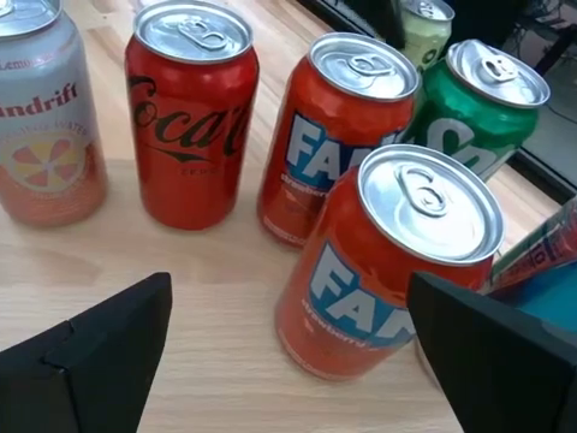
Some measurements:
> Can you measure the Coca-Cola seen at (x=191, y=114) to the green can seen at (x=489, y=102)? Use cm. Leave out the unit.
14.6
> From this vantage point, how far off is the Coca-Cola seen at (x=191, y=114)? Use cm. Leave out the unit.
17.6
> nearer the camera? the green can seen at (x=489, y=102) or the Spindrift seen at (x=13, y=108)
Spindrift
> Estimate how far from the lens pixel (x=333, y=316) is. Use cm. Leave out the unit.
16.1
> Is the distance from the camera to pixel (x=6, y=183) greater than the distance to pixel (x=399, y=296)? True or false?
true
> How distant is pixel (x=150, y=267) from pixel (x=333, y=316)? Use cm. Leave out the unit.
12.4
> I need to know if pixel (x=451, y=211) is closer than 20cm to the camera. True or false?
true
